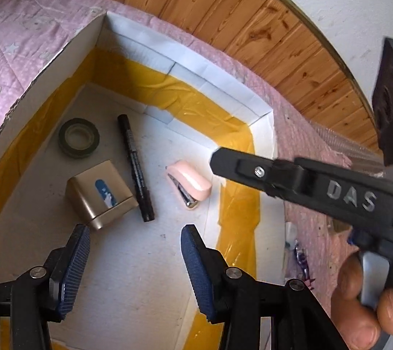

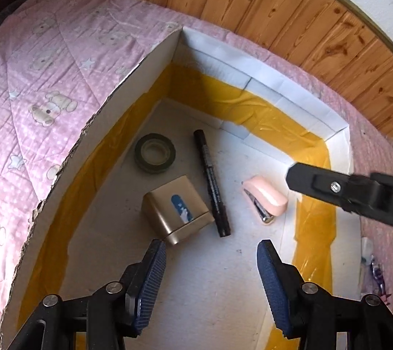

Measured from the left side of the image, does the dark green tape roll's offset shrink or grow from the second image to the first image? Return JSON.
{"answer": "shrink"}
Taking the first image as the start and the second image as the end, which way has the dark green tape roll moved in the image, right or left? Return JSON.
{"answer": "right"}
